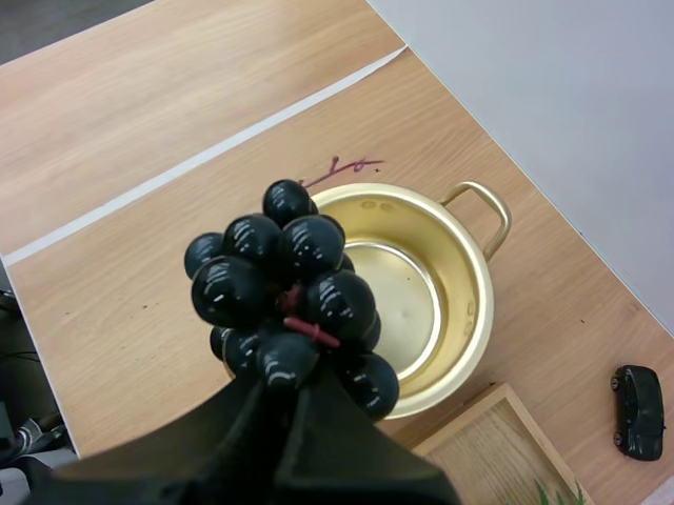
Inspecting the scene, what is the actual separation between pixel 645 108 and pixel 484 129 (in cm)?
13.1

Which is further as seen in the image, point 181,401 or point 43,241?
point 43,241

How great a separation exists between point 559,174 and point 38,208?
1.607 feet

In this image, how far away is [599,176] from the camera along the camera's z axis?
36.1 centimetres

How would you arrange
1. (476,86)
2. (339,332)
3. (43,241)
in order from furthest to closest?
(476,86)
(43,241)
(339,332)

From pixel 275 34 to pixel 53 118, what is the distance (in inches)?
9.86

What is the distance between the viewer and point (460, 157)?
400 millimetres

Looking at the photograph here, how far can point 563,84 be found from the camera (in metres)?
0.37

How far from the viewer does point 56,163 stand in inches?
15.65

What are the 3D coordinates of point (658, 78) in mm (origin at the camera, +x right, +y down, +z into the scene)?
(263, -147, 334)

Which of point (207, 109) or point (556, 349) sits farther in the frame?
point (207, 109)

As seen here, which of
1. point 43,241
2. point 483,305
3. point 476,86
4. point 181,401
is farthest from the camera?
point 476,86

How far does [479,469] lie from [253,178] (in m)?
0.31

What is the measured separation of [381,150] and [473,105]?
0.354ft

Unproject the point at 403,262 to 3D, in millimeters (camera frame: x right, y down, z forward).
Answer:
(46, 4, 293)

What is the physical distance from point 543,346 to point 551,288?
2.05 inches

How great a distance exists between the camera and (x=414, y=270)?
288 millimetres

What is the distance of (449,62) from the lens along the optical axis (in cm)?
42.2

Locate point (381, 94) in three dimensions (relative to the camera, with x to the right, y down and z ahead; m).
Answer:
(0.044, -0.171, 0.427)

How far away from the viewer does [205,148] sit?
403mm

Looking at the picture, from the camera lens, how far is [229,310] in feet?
0.36

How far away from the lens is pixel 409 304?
0.909ft

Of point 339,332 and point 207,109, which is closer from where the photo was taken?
point 339,332
